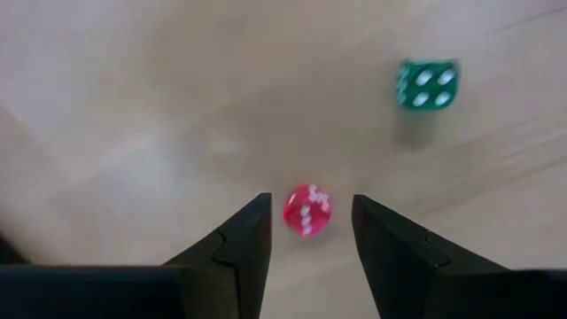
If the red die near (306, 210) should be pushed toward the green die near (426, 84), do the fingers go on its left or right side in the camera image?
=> Left.
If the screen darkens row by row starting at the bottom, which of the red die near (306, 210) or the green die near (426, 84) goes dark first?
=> The red die.
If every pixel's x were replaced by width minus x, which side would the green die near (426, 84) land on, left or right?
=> Left.
